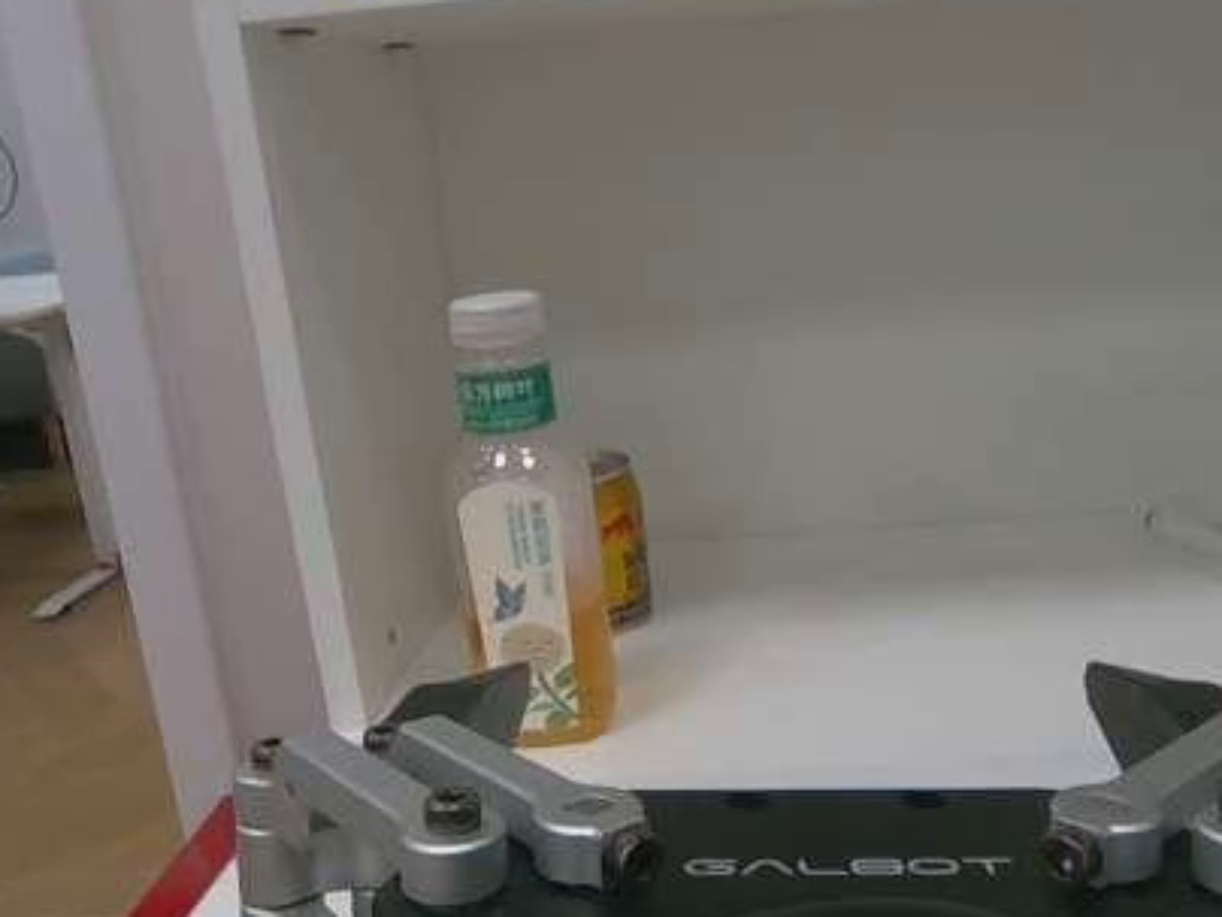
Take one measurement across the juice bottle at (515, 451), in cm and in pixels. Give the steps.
Actual size ≈ 20.2 cm
Opposite edges: (496, 295), (551, 743)
Size in pixels = √((551 - 496)² + (743 - 295)²) = 451 px
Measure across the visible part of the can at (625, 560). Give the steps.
Actual size ≈ 9.6 cm
Opposite edges: (612, 453), (633, 624)
Size in pixels = √((633 - 612)² + (624 - 453)²) = 172 px
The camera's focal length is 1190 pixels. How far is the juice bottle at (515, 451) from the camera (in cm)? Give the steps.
Depth = focal length · actual size / size in pixels = 1190 · 20.2 / 451 = 53.3 cm
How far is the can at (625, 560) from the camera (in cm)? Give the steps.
Depth = focal length · actual size / size in pixels = 1190 · 9.6 / 172 = 66.4 cm
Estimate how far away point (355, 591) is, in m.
0.568
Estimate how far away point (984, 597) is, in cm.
66.0
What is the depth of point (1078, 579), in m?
0.677
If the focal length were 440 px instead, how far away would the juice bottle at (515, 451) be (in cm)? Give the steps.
Depth = focal length · actual size / size in pixels = 440 · 20.2 / 451 = 19.7 cm
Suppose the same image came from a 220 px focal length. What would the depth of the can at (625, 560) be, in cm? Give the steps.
Depth = focal length · actual size / size in pixels = 220 · 9.6 / 172 = 12.3 cm
